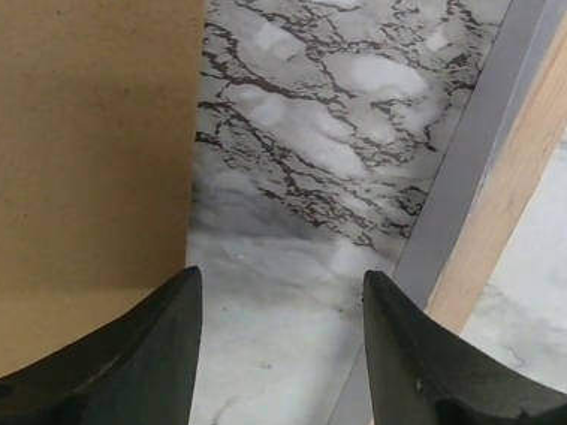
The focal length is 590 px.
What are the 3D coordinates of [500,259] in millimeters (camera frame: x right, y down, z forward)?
(67, 15, 178)

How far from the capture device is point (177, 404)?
0.12 metres

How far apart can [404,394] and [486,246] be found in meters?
0.10

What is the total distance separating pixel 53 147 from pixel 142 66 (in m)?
0.03

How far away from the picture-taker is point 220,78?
0.14 metres

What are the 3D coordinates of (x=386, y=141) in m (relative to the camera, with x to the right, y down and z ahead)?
(0.027, -0.018, 0.151)

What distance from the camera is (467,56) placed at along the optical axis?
14.3cm

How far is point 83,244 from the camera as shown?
14.7 cm

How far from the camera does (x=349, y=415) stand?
0.20 meters

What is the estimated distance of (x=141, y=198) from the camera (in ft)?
0.47

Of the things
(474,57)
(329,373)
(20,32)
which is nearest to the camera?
(20,32)

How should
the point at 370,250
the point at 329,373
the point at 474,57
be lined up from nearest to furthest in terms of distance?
the point at 474,57
the point at 370,250
the point at 329,373

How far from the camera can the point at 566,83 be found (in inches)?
5.85

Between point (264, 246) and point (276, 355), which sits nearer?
point (264, 246)

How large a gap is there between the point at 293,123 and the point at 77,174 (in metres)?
0.05

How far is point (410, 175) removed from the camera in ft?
0.52

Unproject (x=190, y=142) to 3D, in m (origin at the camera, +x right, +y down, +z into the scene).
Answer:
(-0.022, -0.016, 0.138)

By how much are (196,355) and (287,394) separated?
0.06 metres

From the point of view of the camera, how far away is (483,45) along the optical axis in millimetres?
142

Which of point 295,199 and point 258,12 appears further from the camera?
point 295,199

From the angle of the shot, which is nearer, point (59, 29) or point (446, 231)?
point (59, 29)

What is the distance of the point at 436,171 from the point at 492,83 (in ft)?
0.09

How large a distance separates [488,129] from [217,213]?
7.3 cm
